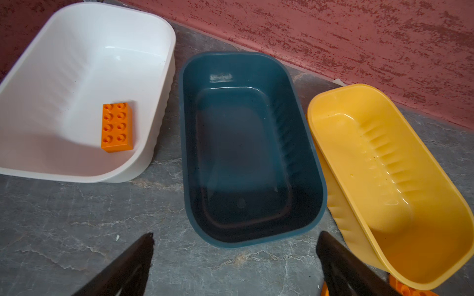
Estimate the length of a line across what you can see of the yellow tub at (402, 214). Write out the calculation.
True size ≈ 16.7 cm
Edge pixels: (335, 221), (429, 152)
Apparent size = √((429 - 335)² + (221 - 152)²) = 117 px
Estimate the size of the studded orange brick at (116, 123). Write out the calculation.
True size ≈ 6.6 cm
Edge pixels: (116, 103), (117, 151)
Apparent size = √((117 - 116)² + (151 - 103)²) = 48 px
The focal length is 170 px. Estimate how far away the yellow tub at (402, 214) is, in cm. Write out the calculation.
Depth = focal length × true size / apparent size = 170 × 16.7 / 117 = 24.3 cm
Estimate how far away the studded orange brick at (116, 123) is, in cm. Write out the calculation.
Depth = focal length × true size / apparent size = 170 × 6.6 / 48 = 23.4 cm
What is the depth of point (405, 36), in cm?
28.3
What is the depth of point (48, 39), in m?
0.219
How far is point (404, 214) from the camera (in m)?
0.268
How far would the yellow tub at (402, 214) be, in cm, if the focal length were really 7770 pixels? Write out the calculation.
Depth = focal length × true size / apparent size = 7770 × 16.7 / 117 = 1109.1 cm
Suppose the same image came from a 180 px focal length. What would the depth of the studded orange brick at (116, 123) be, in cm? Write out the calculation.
Depth = focal length × true size / apparent size = 180 × 6.6 / 48 = 24.8 cm
